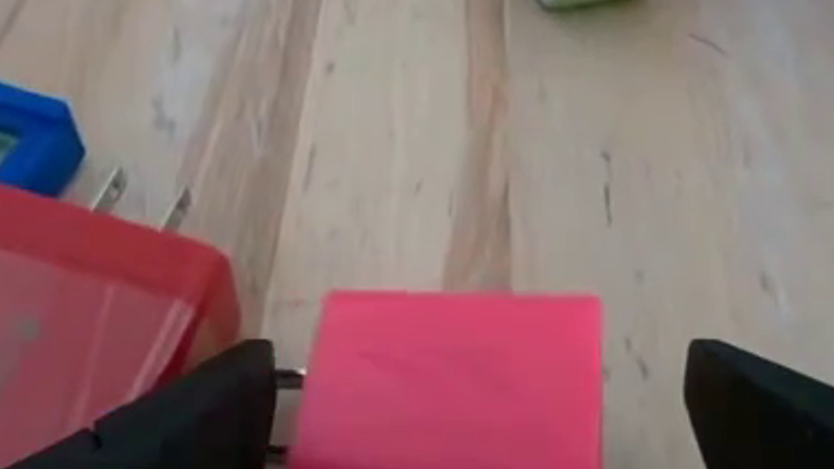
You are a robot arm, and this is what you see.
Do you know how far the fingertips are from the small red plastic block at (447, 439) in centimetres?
2.2
